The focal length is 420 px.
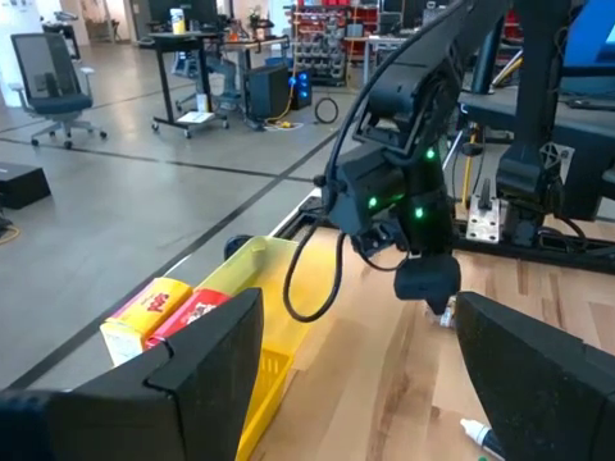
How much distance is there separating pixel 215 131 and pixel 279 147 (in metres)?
0.923

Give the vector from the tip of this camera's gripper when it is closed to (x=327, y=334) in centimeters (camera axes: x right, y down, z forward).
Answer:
(1.0, 10.6, 39.1)

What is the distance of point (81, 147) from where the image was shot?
3975 millimetres

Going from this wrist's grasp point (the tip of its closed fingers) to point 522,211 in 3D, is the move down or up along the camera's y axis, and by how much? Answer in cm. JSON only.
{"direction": "up", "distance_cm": 4.8}

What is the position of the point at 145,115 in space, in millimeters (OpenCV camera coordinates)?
(-1860, -1319, 4840)

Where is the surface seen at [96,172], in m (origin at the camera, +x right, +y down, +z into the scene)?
(-1.699, -0.470, 3.403)

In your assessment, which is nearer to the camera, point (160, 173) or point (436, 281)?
point (436, 281)

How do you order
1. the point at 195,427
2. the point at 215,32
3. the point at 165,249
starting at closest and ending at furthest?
the point at 195,427 < the point at 165,249 < the point at 215,32

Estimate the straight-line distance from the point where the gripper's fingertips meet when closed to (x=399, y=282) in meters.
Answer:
0.308

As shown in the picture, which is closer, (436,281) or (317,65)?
(436,281)

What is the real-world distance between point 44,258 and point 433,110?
2505 millimetres

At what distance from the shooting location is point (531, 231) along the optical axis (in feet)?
2.033

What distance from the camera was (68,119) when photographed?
3972mm

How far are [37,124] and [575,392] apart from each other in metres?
5.684

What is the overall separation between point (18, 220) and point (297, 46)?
12.518 ft

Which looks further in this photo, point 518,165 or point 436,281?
point 518,165

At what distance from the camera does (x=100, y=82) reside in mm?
5752

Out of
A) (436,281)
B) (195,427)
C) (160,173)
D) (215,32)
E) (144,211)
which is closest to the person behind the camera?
(195,427)

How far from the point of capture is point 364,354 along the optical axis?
0.470m

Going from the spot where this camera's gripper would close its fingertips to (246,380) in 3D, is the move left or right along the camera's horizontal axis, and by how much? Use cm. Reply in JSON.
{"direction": "left", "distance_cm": 2.7}

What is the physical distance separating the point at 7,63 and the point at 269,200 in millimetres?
4059

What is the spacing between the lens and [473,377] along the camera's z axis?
9.5cm

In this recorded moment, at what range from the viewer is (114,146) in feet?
13.088

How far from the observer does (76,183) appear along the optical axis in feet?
10.582

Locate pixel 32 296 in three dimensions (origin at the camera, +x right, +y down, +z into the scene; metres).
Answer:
(-1.313, 0.316, 2.015)

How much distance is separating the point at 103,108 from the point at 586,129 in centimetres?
550.6

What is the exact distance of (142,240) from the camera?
2462mm
